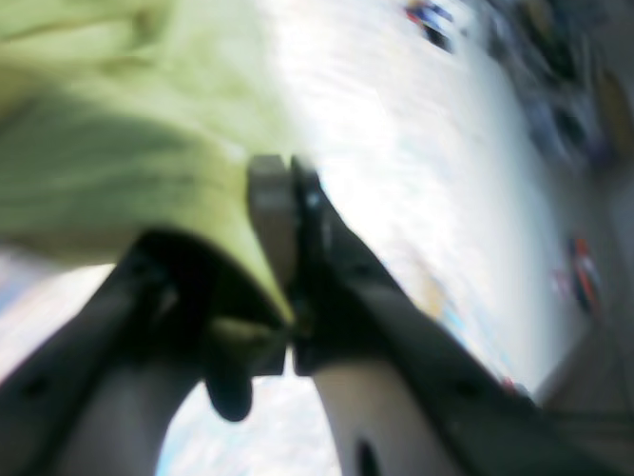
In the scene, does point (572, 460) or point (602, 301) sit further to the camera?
point (602, 301)

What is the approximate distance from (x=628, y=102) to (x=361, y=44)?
5.554ft

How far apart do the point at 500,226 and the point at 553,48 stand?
2.726 feet

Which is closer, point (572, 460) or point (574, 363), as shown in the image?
point (572, 460)

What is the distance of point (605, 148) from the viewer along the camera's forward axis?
175.3cm

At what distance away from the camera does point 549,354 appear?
109.0cm

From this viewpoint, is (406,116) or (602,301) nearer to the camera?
(406,116)

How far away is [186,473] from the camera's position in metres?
0.371

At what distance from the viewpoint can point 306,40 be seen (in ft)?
2.089

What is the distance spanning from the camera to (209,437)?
15.49 inches

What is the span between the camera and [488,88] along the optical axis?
1.192m

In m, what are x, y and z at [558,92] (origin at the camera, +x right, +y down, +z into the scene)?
(0.681, -0.415, 1.536)

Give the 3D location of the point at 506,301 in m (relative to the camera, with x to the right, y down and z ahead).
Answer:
(0.332, 0.111, 0.963)

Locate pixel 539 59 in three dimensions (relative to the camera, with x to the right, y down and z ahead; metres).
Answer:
(0.613, -0.498, 1.493)

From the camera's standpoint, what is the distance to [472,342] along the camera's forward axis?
814 millimetres

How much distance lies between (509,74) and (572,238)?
470 millimetres

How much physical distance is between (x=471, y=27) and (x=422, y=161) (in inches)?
21.00

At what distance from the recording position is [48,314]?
0.313 meters

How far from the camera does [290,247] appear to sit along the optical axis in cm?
9.7

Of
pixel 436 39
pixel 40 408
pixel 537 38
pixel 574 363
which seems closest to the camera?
pixel 40 408

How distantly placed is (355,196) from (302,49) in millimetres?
192

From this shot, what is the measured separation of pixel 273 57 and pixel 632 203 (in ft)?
6.376

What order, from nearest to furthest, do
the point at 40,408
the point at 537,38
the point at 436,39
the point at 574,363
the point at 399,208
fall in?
1. the point at 40,408
2. the point at 399,208
3. the point at 436,39
4. the point at 574,363
5. the point at 537,38
